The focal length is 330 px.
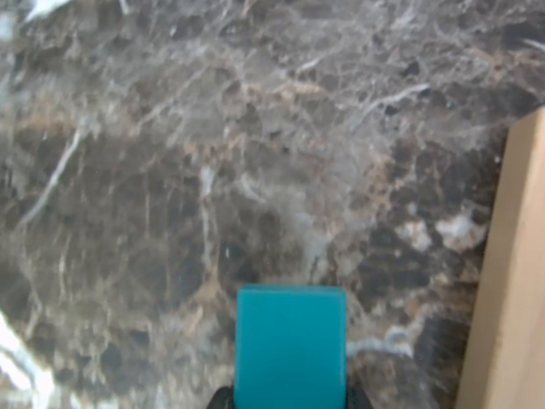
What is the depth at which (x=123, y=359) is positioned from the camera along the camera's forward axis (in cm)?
10.5

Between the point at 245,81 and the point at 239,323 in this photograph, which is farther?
the point at 245,81

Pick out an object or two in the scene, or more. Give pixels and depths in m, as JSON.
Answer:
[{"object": "gripped block", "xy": [290, 344], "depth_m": 0.081}]

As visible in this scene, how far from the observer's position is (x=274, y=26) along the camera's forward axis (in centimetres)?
11.4

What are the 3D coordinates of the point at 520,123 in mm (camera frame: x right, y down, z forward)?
(75, -23, 96)

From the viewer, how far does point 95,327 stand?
10.7 cm

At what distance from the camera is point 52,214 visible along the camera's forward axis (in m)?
0.113

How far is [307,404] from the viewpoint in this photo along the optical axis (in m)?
0.079

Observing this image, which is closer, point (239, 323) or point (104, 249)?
point (239, 323)

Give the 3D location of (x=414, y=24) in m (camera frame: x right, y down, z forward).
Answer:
(0.048, -0.056, 0.110)

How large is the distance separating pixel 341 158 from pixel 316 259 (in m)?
0.032

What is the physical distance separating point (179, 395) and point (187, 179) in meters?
0.064

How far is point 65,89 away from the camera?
118mm

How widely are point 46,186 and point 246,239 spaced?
0.231 ft

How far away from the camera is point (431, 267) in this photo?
9.9 centimetres

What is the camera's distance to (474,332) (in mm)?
92

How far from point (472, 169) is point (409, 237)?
0.029 metres
